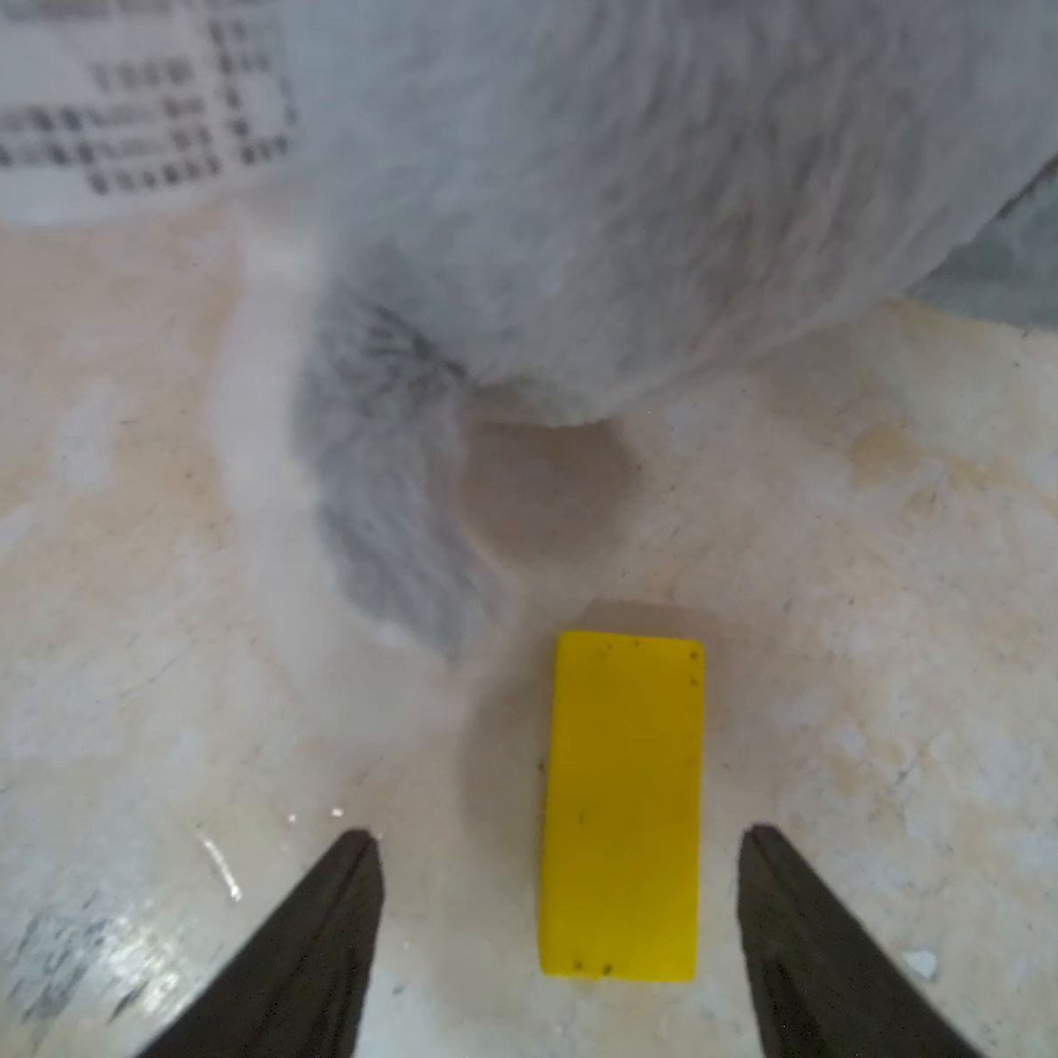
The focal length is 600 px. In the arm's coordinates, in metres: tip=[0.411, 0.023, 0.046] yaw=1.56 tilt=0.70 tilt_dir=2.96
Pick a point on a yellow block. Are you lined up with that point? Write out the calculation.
Yellow block: pixel (620, 857)
Going straight down, the gripper lands at: (541, 824)
Error right in the picture: about 0.016 m
Error up in the picture: about -0.006 m
Picture right, in the arm's axes = (cos(yaw), sin(yaw)) = (cos(1.56), sin(1.56)) = (0.011, 1.000)
Picture up, in the arm's axes = (-sin(yaw), cos(yaw)) = (-1.000, 0.011)
Move = error right * picture right + error up * picture up = 0.016 * (0.011, 1.000) + (-0.006) * (-1.000, 0.011) = (0.006, 0.016) m
New position = tip + move = (0.411, 0.023) + (0.006, 0.016) = (0.417, 0.039) m
Length of the move = sqrt(0.006^2 + 0.016^2) = 0.017 m
Lined up (within 0.02 m)? 0.017 < 0.02, so yes
